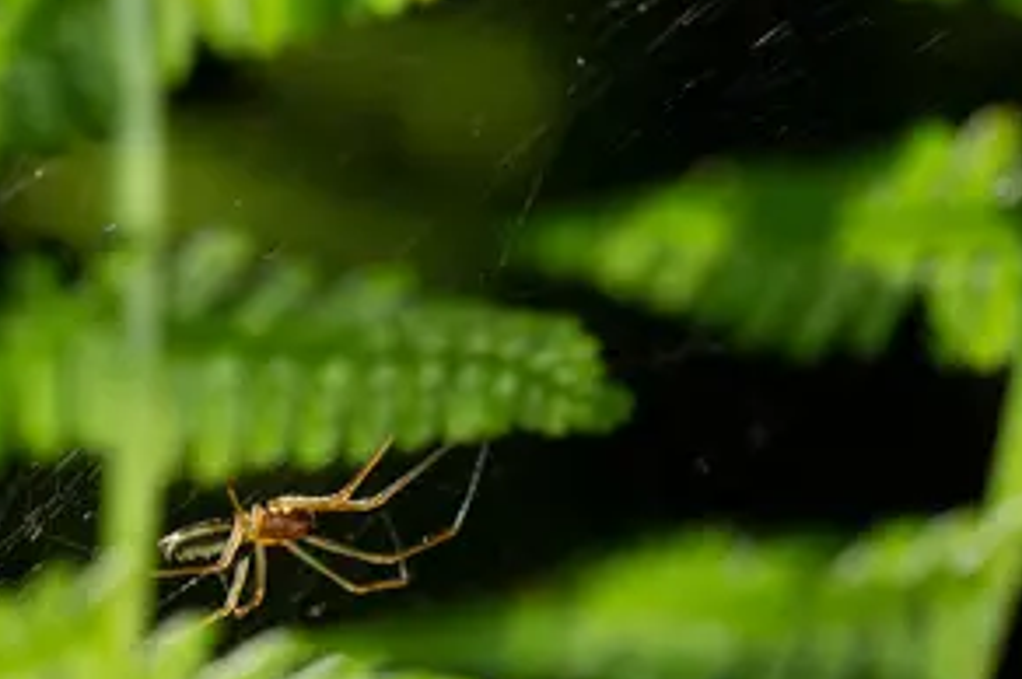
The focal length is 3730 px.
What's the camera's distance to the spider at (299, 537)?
238 millimetres
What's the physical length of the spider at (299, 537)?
21 millimetres
